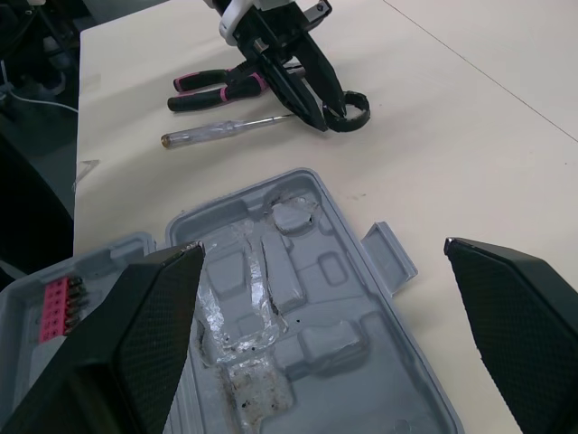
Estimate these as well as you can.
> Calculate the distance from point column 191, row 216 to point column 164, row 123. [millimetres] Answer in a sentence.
The 3D distance between point column 191, row 216 and point column 164, row 123 comes to 182 millimetres.
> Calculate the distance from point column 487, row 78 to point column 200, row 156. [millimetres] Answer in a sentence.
The 3D distance between point column 487, row 78 and point column 200, row 156 comes to 317 millimetres.
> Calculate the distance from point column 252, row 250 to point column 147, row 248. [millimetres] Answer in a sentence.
The 3D distance between point column 252, row 250 and point column 147, row 248 comes to 85 millimetres.
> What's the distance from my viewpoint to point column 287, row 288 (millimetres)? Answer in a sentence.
Along the camera's viewing axis, point column 287, row 288 is 256 millimetres out.
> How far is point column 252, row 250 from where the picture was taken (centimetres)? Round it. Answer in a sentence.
The camera is separated from point column 252, row 250 by 28 centimetres.
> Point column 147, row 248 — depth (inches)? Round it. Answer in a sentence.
Measured from the camera, point column 147, row 248 is 11 inches away.
